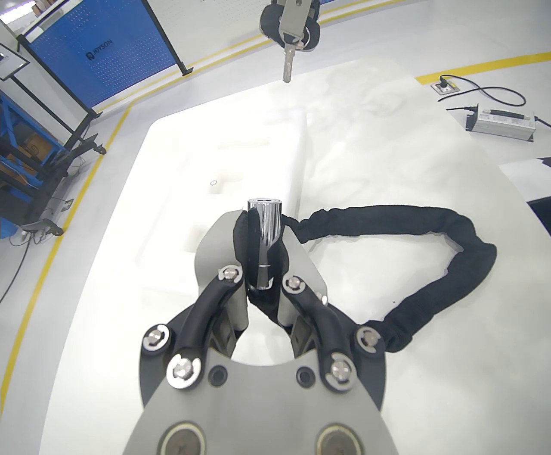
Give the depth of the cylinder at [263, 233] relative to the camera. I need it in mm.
110 mm or so.

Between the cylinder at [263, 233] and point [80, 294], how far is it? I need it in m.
Estimated: 1.567 m.

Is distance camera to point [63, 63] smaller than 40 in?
no

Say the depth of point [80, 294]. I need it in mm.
1167 mm.

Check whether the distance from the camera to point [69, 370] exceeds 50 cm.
no

